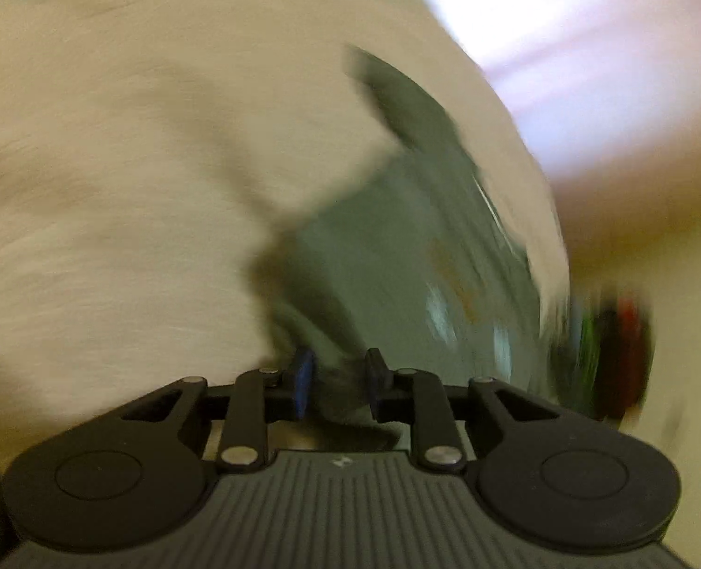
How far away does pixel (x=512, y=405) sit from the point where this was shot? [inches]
3.3 inches
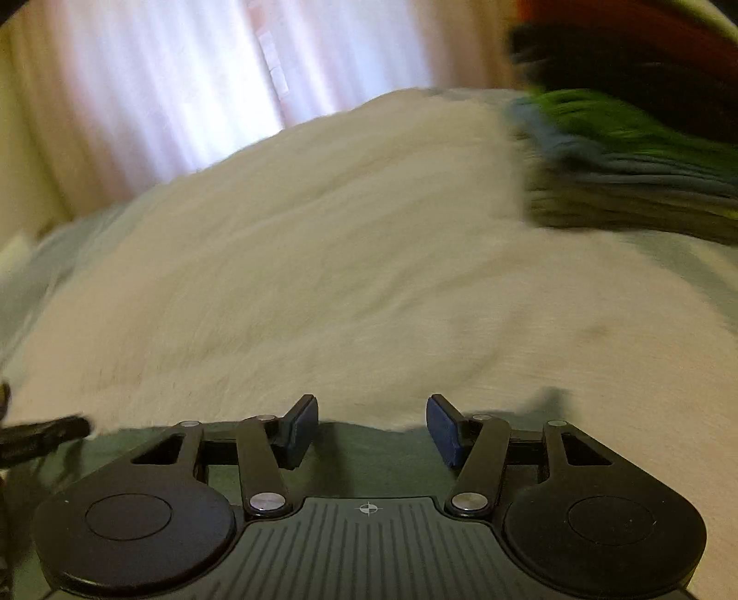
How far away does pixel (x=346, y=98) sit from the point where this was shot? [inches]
50.9 inches
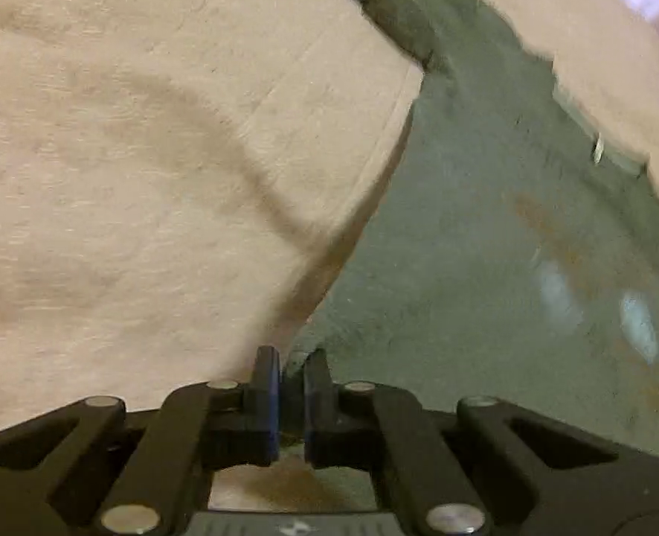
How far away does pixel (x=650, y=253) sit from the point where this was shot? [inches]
22.2 inches
